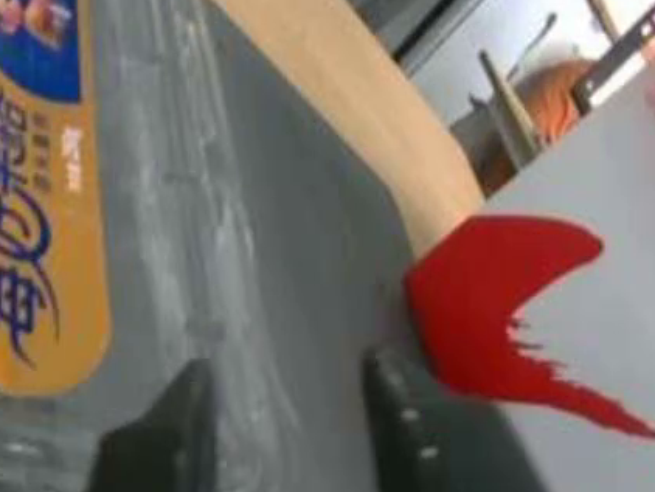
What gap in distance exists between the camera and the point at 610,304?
35.4 cm

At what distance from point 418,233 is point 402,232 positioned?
0.126 feet

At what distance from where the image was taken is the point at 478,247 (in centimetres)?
40.9

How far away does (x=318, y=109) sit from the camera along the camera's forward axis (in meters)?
0.477

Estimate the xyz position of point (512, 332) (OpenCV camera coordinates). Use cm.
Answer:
(8.8, 3.3, 38.0)

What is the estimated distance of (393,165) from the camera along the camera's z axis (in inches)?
22.52

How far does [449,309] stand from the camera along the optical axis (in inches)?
16.01

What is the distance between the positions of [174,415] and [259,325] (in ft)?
0.527

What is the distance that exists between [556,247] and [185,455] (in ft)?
1.003

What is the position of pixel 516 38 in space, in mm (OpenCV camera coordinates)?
(730, -604, 3201)

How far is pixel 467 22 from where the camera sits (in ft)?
10.949

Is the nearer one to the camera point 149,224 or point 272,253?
point 149,224

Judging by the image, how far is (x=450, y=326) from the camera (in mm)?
404

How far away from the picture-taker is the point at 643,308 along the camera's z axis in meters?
0.345

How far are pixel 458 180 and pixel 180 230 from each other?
1.731 feet

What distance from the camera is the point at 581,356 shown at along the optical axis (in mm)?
355

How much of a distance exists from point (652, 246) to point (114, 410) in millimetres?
261

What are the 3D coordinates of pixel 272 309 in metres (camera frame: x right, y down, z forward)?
(-0.021, 0.019, 0.289)

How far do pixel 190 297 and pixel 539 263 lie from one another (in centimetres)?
20.3
